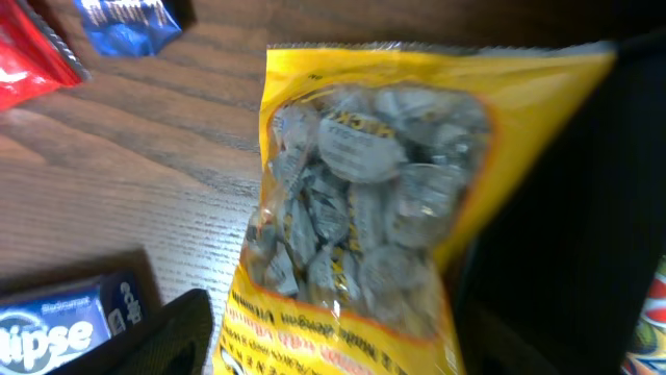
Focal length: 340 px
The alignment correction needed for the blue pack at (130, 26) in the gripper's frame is 77 millimeters to the left and 71 millimeters up.
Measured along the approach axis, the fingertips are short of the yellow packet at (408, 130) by 16 millimeters.
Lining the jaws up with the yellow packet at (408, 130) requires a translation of 20 millimeters to the right and 46 millimeters up.
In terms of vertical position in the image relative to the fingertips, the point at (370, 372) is further down.
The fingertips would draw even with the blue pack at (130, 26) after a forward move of 70 millimeters.
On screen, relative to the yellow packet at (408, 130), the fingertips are lower.
